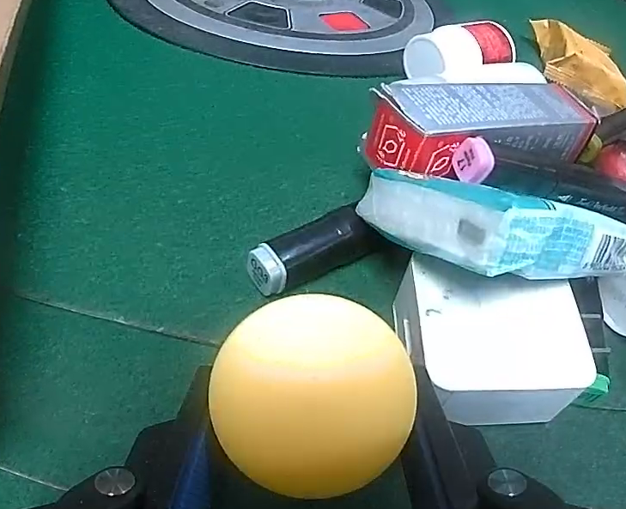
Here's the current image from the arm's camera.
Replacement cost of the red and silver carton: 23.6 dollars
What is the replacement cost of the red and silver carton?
23.6 dollars
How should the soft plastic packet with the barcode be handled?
Grip it gently around the middle so the packaging doesn't tear or get crushed.
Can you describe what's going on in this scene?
A gripper with dark fingers is holding a smooth yellow ball above a green surface. To the right is a cluttered pile that includes a white box, a teal and white packet, a red and silver carton and some markers. Part of a round grey and black object is visible at the top.
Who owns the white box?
Can't tell from the photo.
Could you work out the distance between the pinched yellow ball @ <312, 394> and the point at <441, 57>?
7 inches
